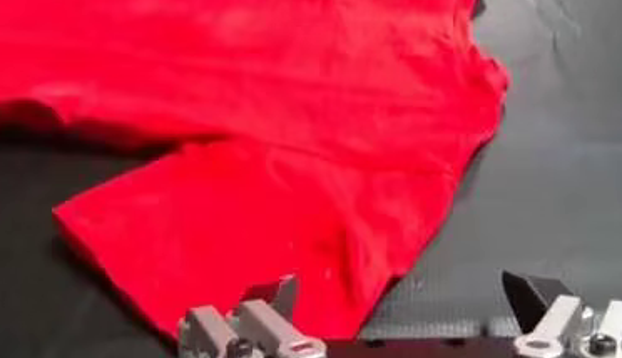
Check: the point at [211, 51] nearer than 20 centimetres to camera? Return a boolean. false
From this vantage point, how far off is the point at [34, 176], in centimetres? 32.5 centimetres
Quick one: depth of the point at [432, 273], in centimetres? 25.4 centimetres
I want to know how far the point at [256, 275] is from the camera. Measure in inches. 10.6 inches
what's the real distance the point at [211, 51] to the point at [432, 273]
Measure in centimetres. 23.4 centimetres
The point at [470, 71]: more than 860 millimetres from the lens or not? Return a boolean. false
